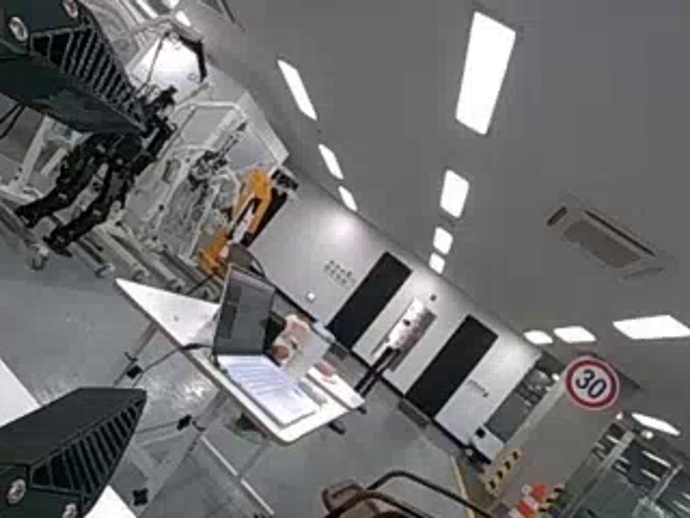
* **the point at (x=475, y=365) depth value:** 887 cm
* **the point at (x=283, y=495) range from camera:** 246 cm
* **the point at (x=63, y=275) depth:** 289 cm
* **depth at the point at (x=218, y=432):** 256 cm
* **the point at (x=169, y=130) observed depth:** 326 cm
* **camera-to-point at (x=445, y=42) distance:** 313 cm
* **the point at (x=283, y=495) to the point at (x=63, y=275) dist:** 192 cm
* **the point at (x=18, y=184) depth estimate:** 322 cm
